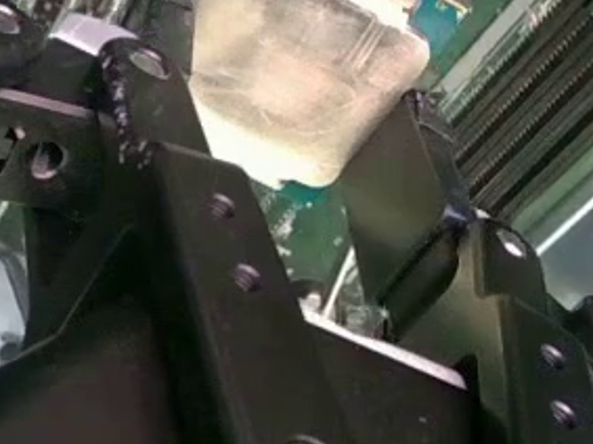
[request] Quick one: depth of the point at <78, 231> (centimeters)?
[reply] 10.8 cm
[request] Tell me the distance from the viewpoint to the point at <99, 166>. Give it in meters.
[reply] 0.106 m
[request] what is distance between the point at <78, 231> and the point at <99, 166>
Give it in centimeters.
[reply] 0.9 cm
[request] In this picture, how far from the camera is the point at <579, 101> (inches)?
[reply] 9.0 in
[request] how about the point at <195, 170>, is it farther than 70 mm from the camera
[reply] yes
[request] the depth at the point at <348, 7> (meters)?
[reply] 0.137 m
